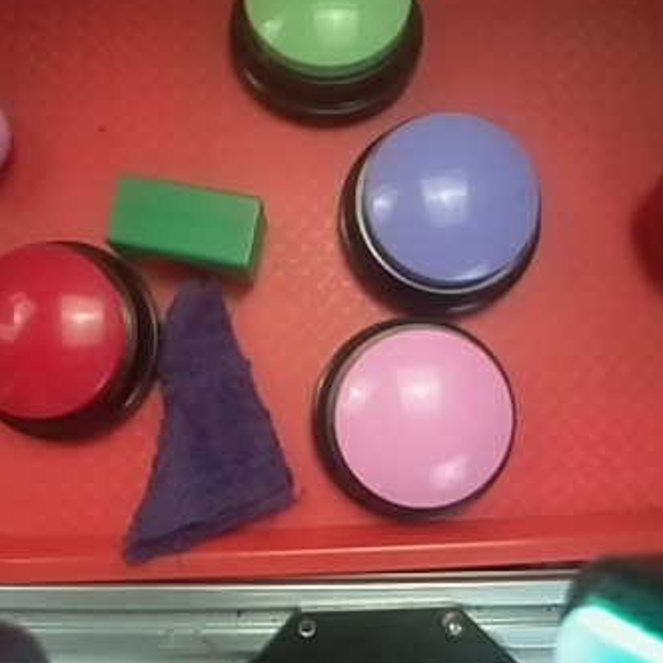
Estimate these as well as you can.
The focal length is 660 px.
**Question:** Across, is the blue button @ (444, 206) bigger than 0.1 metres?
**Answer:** No.

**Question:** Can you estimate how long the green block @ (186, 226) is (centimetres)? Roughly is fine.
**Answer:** Somewhere around 6 centimetres.

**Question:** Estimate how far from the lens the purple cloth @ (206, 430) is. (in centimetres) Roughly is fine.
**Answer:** I'd estimate 28 centimetres.

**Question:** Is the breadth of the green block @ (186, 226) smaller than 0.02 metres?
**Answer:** No.

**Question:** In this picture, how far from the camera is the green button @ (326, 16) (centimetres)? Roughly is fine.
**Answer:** About 26 centimetres.

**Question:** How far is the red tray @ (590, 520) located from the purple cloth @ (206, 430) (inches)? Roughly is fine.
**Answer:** Looks like 7 inches.

